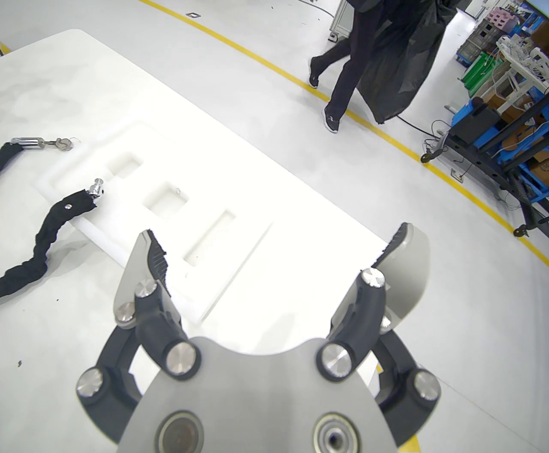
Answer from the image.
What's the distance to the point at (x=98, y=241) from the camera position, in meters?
0.242 meters
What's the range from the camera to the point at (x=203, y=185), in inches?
12.3 inches
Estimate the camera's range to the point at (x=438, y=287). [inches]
42.7 inches
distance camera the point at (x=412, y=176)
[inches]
58.0 inches
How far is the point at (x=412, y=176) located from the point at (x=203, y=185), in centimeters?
168.0 centimeters
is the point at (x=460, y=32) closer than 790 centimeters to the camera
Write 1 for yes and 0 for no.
1
